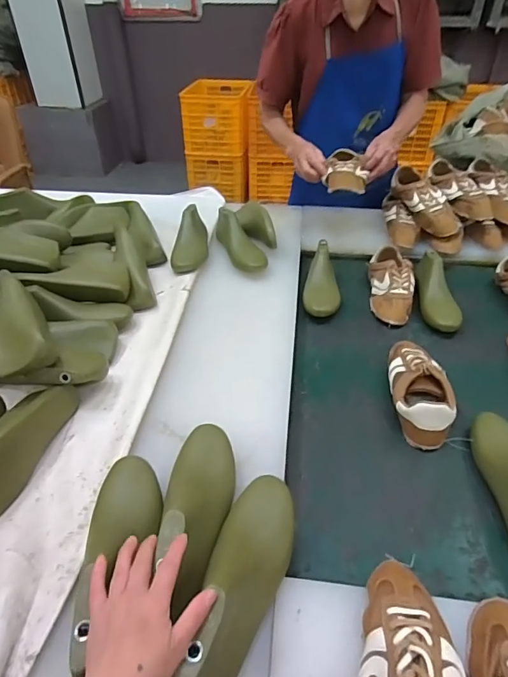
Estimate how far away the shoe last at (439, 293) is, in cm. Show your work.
Edge pixels: (425, 252), (455, 332)
Real size ≈ 19.3 cm
Apparent size = √((455 − 425)² + (332 − 252)²) = 85 px
Focal length ≈ 430 px
Depth = focal length × real size ÷ apparent size = 430 × 19.3 ÷ 85 = 97.6 cm
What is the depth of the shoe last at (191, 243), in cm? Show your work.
Edge pixels: (195, 205), (176, 274)
Real size ≈ 17.7 cm
Apparent size = √((195 − 176)² + (274 − 205)²) = 72 px
Depth = focal length × real size ÷ apparent size = 430 × 17.7 ÷ 72 = 105.7 cm
